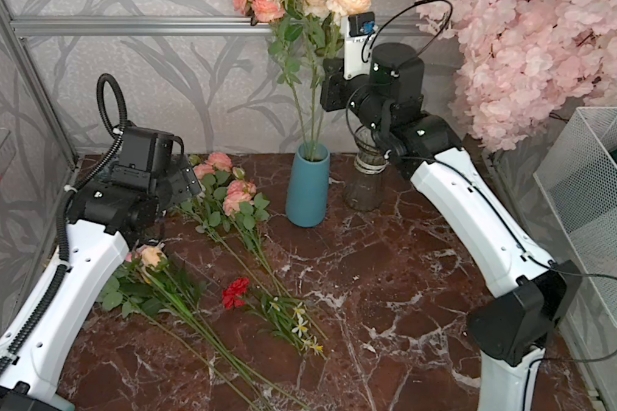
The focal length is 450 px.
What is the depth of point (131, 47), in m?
1.02
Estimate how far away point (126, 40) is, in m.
1.01
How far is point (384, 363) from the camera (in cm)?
87.8
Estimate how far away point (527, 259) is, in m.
0.50
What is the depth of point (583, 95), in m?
0.81
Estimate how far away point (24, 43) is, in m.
0.99
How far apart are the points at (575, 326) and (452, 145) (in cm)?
68.1
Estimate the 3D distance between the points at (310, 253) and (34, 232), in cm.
67.3
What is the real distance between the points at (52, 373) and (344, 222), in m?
0.78
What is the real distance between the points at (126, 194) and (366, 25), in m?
0.40
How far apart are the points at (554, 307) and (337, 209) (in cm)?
63.0
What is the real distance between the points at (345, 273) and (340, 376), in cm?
22.8
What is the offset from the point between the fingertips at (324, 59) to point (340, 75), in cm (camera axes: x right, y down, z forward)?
1.2, 5.2, -9.1
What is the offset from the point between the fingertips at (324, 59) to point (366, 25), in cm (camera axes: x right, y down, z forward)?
4.1, -0.9, -13.2
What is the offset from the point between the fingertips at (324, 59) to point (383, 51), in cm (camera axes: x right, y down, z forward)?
5.3, 4.5, -18.3
